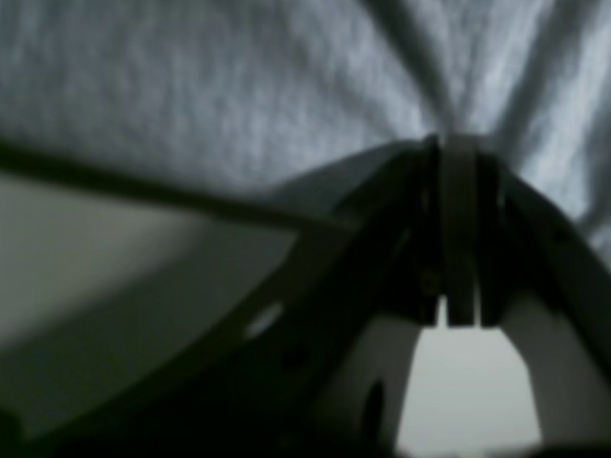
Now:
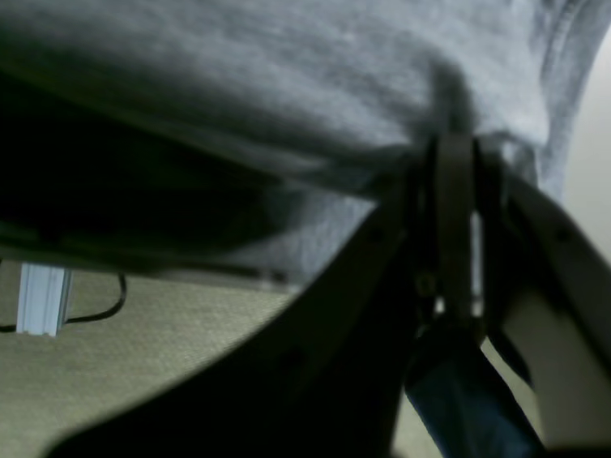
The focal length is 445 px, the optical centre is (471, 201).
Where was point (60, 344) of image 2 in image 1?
out of view
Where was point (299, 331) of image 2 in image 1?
on the gripper
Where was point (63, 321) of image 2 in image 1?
out of view
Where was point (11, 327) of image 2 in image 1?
out of view
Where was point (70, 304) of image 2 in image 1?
out of view
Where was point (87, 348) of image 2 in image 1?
out of view
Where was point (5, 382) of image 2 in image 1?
out of view
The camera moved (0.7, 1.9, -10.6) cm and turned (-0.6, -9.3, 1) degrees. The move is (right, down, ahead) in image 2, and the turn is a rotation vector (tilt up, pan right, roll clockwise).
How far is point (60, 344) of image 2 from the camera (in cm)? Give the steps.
Same point in image 1: out of view, so can't triangulate
Estimated depth: about 82.3 cm
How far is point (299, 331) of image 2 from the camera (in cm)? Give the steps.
Same point in image 1: it moves with the camera, so can't triangulate
Estimated depth: about 6.2 cm
